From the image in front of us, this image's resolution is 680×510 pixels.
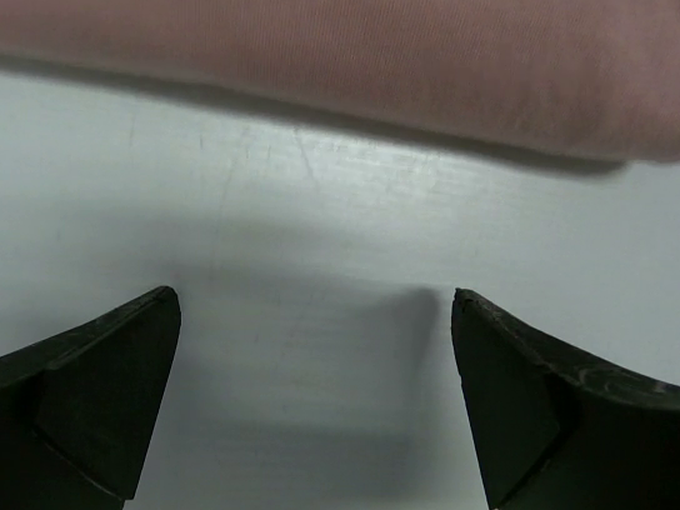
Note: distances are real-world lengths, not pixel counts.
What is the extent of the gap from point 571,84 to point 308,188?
0.08 meters

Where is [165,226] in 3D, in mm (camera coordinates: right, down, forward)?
(-53, -9, 148)

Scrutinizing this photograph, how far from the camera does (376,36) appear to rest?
120 mm

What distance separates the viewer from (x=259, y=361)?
15.6 cm

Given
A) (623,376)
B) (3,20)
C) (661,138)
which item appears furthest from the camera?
(661,138)

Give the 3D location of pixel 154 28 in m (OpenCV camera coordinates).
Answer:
(-0.046, -0.056, 0.119)

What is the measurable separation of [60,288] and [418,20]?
0.13m

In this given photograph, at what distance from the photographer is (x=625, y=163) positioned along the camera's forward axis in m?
0.17

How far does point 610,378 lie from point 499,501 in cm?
4.5

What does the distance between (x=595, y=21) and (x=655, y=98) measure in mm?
27

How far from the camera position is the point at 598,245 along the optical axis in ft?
0.55

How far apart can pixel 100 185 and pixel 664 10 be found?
16.5 centimetres

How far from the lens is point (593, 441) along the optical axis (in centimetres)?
6.9

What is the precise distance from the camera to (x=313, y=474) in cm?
16.3

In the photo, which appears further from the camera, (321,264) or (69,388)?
(321,264)

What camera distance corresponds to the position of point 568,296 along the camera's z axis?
0.17 meters

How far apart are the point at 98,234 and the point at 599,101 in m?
0.15

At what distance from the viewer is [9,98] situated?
138mm

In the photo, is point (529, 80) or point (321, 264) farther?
point (321, 264)

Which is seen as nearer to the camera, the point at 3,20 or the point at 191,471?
the point at 3,20

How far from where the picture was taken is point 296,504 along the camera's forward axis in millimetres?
163

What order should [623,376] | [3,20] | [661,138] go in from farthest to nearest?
1. [661,138]
2. [3,20]
3. [623,376]

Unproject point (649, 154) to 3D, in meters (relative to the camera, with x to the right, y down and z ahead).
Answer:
(0.091, -0.030, 0.145)
